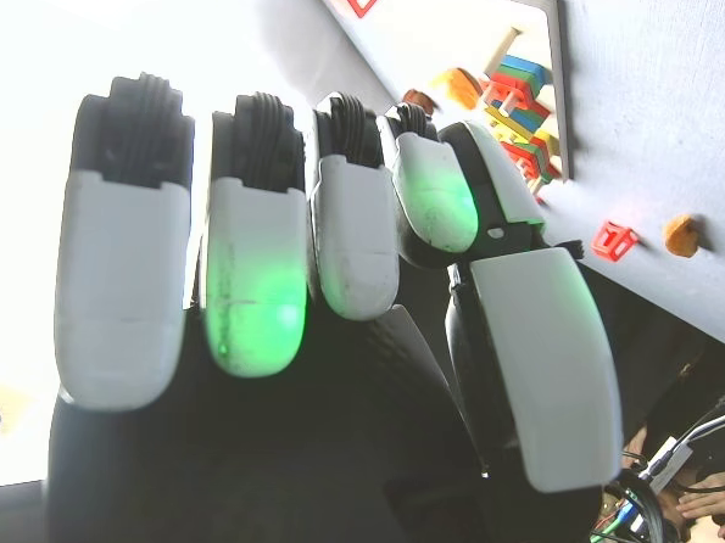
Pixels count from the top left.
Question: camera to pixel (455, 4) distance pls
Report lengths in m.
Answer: approx. 0.309 m

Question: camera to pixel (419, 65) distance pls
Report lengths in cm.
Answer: approx. 45.0 cm

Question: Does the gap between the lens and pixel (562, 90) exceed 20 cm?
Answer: yep

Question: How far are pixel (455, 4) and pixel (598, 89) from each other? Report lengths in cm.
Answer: approx. 13.3 cm

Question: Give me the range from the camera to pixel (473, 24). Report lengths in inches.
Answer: approx. 12.5 in

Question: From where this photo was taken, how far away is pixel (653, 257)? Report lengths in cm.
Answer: approx. 51.1 cm

